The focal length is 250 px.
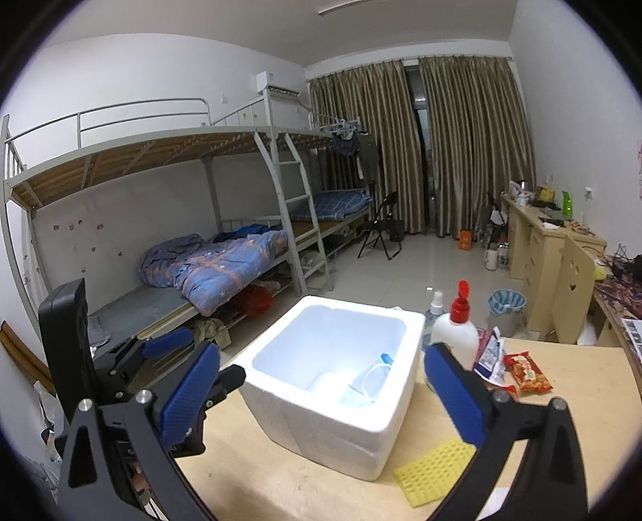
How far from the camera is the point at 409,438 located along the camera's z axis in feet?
0.91

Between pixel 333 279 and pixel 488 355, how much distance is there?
217.8cm

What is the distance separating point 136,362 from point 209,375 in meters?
0.14

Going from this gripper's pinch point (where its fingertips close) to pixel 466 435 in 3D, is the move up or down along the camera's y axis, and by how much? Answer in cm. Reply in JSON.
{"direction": "down", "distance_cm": 2.2}

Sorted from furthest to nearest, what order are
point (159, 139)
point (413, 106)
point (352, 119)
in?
1. point (352, 119)
2. point (413, 106)
3. point (159, 139)

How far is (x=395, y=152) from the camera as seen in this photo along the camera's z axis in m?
3.14

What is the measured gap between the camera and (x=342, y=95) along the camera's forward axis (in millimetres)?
3093

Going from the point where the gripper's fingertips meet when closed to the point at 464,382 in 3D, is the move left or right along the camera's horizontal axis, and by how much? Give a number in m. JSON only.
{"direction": "right", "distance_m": 0.053}

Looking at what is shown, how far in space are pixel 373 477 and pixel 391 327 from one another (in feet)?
0.65

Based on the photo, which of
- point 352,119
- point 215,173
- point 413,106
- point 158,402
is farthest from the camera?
point 352,119

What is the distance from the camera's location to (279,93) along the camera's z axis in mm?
2851

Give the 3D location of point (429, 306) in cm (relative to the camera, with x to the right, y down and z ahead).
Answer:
(85.6, 26.6, 181.5)

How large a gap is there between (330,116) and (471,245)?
2.77 metres

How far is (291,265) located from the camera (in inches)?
84.49

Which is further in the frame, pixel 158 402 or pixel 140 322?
pixel 140 322

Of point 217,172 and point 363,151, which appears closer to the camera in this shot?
point 217,172

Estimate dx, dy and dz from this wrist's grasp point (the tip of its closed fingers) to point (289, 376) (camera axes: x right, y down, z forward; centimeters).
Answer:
(-4.6, 10.8, 19.1)

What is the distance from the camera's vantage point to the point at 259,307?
185.3cm

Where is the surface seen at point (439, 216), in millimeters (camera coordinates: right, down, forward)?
(1688, -806, 3170)

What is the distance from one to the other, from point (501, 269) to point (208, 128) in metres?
2.92

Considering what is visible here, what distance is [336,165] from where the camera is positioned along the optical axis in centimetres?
369.6

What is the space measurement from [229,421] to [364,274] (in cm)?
226.3

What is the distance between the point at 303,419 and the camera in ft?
0.66

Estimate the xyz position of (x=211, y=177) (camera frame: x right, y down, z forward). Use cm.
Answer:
(-117.0, -101.8, 229.2)

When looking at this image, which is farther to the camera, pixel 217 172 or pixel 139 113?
pixel 217 172

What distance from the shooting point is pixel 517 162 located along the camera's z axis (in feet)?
7.29

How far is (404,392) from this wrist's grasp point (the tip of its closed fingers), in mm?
130
